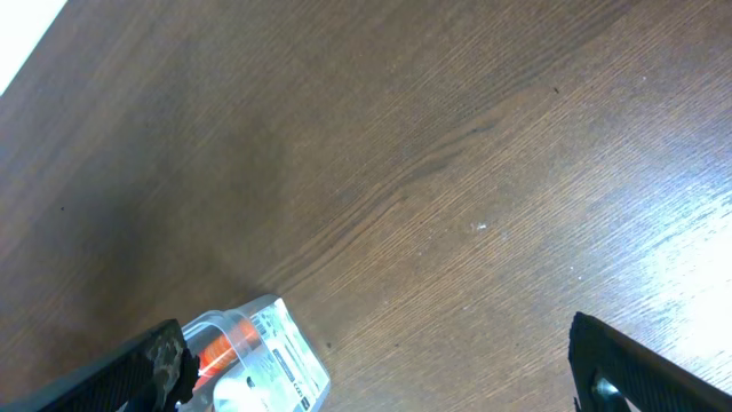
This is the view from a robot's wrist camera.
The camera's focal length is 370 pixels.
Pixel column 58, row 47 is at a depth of 43 cm.
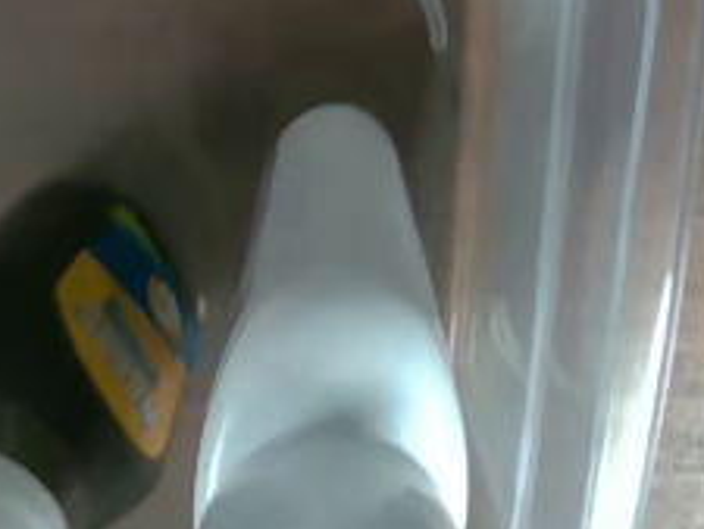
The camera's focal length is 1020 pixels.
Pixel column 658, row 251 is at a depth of 23 cm.
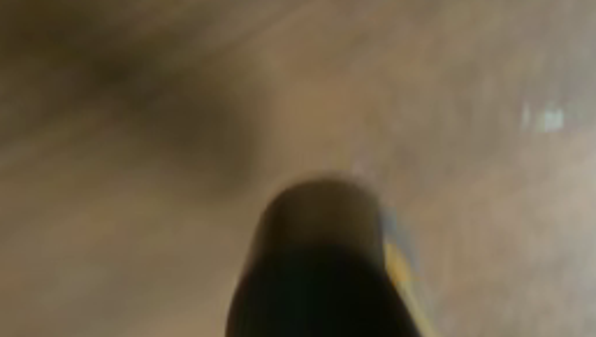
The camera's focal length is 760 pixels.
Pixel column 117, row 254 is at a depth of 25 cm.
